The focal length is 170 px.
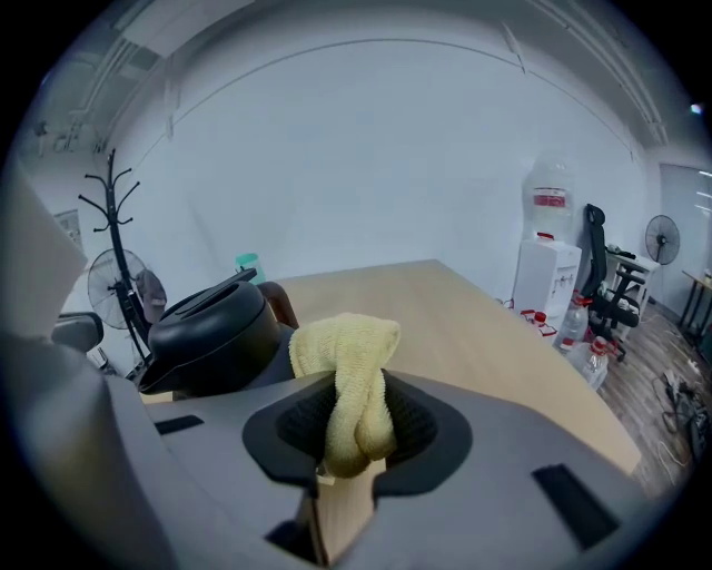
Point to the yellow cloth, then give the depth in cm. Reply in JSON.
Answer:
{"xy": [344, 344], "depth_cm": 10.2}

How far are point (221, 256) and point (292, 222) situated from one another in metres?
0.62

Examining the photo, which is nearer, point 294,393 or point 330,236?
point 294,393

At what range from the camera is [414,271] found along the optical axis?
77.4 centimetres

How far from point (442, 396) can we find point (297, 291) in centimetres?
76.2

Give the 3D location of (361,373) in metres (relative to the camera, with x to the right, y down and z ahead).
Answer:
(0.002, 0.052, 0.096)

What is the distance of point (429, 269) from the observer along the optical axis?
767 millimetres

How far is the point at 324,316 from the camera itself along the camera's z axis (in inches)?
19.84

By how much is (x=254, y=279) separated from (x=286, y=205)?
0.68 m

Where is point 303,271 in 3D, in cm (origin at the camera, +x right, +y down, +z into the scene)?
(-33.6, -9.9, 101.9)

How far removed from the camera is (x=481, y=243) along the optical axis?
879 millimetres

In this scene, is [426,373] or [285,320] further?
[426,373]

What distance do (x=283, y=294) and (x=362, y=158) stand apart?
89.3 cm

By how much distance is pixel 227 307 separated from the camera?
0.10m

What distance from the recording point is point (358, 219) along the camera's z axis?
890mm

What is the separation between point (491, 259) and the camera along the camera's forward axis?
910mm

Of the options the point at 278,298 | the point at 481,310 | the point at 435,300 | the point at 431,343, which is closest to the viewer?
the point at 278,298

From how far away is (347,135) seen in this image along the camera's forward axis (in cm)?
72.7
